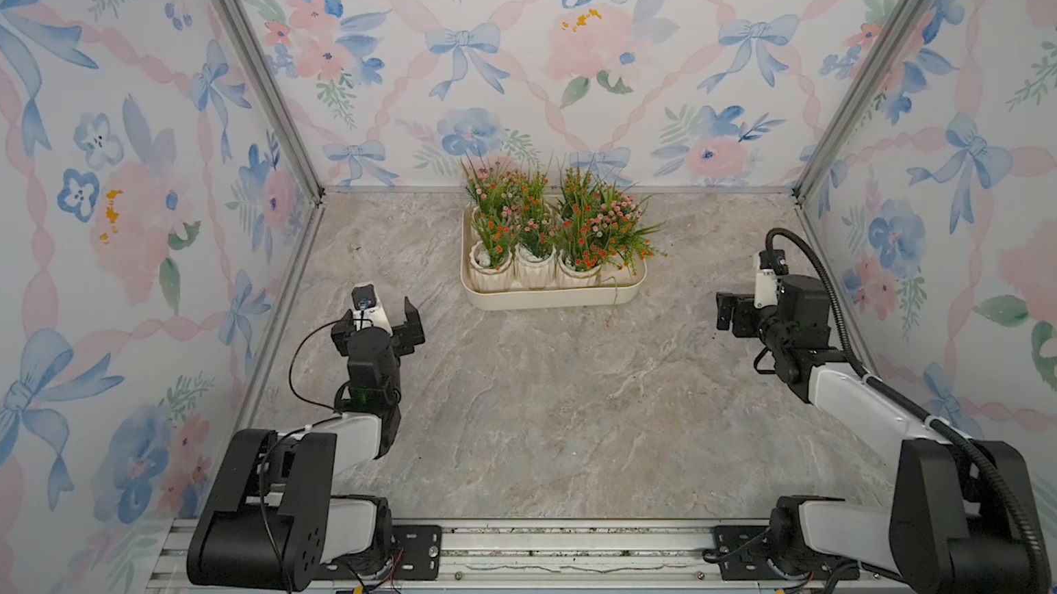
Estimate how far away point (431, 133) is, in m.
1.152
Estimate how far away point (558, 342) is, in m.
0.984
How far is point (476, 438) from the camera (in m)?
0.869
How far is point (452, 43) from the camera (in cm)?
98.8
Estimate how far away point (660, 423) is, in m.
0.883
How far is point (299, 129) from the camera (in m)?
1.133
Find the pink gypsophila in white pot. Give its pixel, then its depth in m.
(490, 188), 1.001 m
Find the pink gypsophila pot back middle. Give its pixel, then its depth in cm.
(537, 252), 103.1 cm
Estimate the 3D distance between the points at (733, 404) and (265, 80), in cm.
107.5
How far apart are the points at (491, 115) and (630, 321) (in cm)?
52.9
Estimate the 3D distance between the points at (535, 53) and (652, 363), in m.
0.639
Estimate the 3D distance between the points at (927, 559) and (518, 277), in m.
0.736
